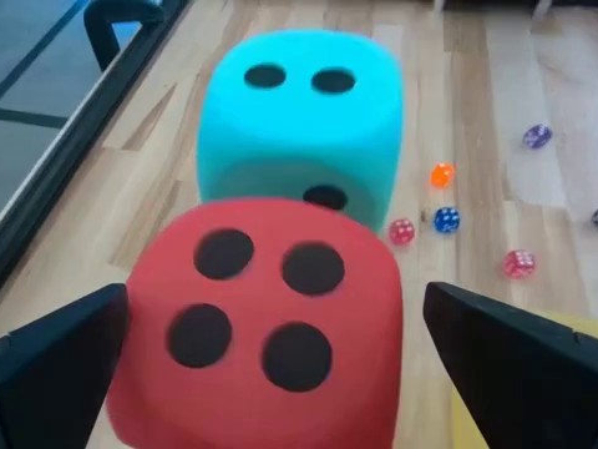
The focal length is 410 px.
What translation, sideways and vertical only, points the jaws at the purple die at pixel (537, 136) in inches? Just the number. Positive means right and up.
[9, 1]

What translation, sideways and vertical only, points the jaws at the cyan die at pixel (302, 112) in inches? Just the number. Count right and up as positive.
[0, 2]

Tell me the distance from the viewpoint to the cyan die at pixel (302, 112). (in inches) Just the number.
6

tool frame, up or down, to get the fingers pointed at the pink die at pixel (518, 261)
down

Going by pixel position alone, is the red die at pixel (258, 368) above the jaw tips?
no

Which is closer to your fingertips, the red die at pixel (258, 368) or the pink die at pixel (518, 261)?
red die

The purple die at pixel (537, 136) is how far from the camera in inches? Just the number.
13

